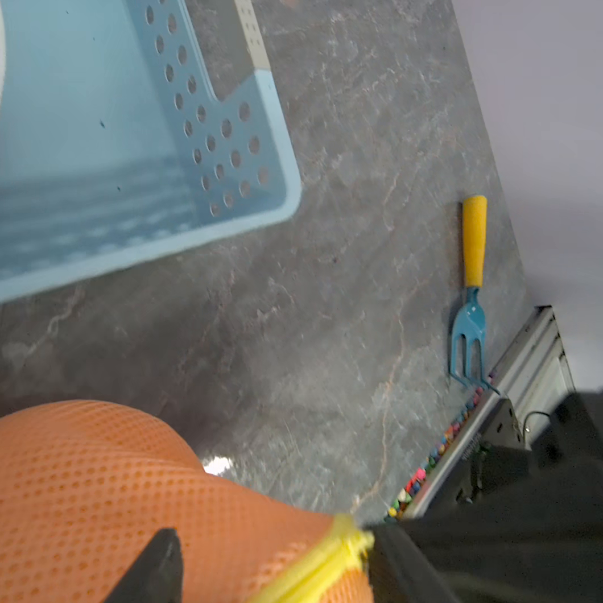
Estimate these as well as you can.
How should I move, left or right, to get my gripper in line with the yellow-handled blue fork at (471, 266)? right
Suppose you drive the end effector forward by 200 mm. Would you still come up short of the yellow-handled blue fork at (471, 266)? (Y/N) Y
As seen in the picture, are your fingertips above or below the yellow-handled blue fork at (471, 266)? below
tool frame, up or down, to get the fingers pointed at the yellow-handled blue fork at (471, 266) down
